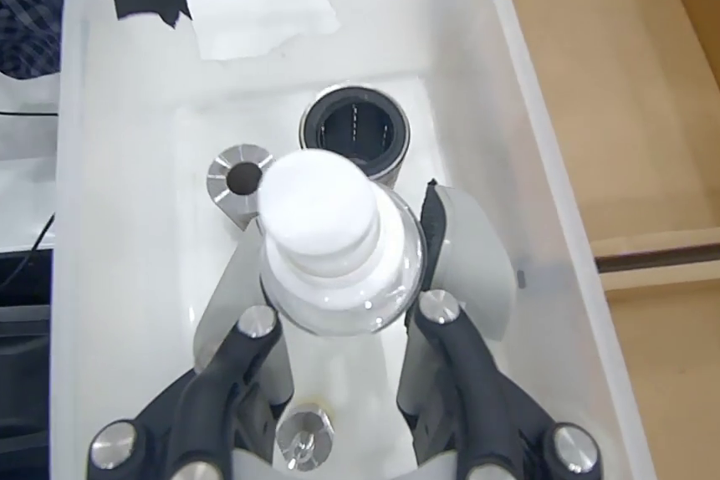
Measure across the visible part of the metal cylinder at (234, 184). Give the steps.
Physical span ~ 3.8 cm
Endpoints: (225, 214), (247, 144)
Apparent span = sqrt((247 - 225)**2 + (214 - 144)**2) = 73 px
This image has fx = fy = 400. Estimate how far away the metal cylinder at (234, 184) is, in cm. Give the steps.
Distance = focal length * physical span / apparent span = 400 * 3.8 / 73 = 20.8 cm
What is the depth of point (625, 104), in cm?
26.9
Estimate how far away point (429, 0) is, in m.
0.21
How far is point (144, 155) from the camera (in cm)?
25.5
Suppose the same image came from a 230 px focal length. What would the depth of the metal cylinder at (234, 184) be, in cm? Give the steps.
Distance = focal length * physical span / apparent span = 230 * 3.8 / 73 = 12.0 cm
